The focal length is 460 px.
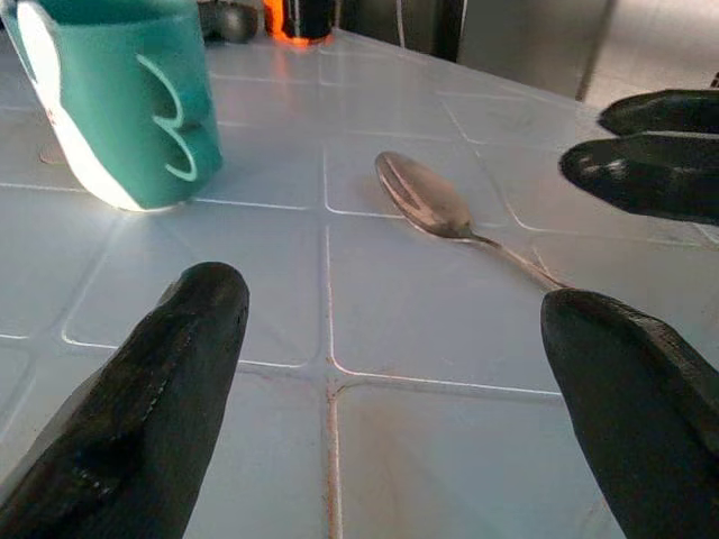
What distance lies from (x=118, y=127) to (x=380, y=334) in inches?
5.73

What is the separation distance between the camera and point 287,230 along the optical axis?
239mm

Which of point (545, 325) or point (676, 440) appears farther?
point (545, 325)

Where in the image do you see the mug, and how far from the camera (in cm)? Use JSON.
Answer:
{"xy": [125, 102], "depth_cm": 19.3}

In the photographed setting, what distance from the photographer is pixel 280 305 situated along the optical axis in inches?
7.75

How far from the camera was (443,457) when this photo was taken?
0.484 feet

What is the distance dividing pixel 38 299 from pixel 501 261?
21.2 centimetres

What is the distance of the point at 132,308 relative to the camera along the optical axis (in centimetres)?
19.3

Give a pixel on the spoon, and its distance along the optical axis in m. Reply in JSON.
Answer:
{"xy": [438, 208], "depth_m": 0.236}

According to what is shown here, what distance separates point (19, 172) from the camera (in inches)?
11.02

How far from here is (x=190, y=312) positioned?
0.08m

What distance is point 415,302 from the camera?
20.2 centimetres

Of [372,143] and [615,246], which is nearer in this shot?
[615,246]

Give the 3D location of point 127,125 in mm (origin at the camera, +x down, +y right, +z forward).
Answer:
(-63, -104, 200)

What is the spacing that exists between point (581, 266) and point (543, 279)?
24mm

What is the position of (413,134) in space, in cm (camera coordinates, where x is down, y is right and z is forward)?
(-10.1, 3.8, 34.0)

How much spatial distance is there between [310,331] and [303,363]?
1.6 centimetres

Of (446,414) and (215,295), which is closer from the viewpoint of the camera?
(215,295)

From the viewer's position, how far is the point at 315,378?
0.17 metres
